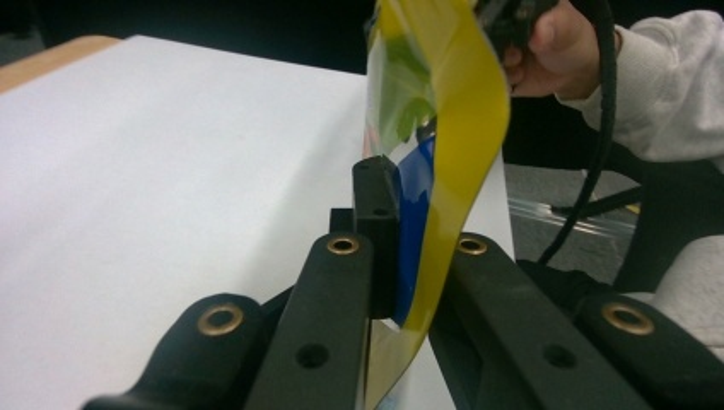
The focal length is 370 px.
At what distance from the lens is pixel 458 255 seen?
0.076 meters

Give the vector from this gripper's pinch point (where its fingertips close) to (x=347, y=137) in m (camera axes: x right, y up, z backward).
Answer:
(-0.020, 0.066, -0.278)

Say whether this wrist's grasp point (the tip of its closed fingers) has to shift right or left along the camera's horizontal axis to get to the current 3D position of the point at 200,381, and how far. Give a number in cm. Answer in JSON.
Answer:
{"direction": "left", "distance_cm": 2.6}

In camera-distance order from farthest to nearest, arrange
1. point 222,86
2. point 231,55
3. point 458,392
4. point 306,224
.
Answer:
point 231,55 → point 222,86 → point 306,224 → point 458,392

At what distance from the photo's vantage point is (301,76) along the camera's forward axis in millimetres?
485

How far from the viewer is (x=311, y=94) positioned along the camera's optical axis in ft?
1.474

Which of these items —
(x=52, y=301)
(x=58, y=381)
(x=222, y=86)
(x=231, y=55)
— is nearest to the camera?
(x=58, y=381)

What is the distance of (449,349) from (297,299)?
0.113ft

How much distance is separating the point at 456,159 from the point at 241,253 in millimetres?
218

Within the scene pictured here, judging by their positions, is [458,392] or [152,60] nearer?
[458,392]

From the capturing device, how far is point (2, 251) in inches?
9.22

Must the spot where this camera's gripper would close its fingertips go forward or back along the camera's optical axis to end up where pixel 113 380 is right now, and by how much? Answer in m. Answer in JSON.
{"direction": "forward", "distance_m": 0.078}

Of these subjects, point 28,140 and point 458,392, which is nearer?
point 458,392

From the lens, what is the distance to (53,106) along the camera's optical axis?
0.364 metres

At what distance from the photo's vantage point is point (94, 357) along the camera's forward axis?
0.193 meters

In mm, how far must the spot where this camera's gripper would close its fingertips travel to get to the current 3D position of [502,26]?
183

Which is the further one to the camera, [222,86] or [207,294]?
[222,86]

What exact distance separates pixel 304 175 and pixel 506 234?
0.581 feet

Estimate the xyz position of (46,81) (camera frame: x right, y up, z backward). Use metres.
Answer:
(-0.344, 0.136, -0.402)

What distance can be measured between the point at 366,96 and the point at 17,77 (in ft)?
1.331

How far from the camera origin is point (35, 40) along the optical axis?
197.7 cm

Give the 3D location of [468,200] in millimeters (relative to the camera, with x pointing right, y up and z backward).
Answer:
(18, 1, -64)

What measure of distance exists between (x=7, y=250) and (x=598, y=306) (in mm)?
319

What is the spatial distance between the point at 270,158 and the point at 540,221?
1.513 metres

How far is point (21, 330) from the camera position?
0.654 feet

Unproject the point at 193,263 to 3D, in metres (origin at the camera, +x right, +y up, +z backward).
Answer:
(-0.111, -0.039, -0.244)

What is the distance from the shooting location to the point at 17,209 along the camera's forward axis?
0.857ft
